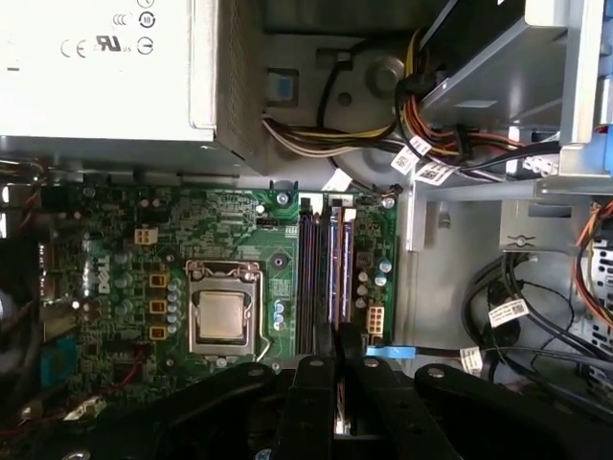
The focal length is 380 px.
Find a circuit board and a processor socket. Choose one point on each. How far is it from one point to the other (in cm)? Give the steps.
Circuit board: pixel (170, 280), depth ≈ 26.0 cm
Processor socket: pixel (226, 292), depth ≈ 25.9 cm
Offset across the image ≈ 4.0 cm
Depth offset = 26.0 - 25.9 = 0.1 cm
Total distance = √(offset across the image² + depth offset²) = √(4.0² + 0.1²) = 4.0 cm
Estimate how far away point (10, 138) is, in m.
0.12
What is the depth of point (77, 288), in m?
0.26
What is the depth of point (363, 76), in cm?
26.3
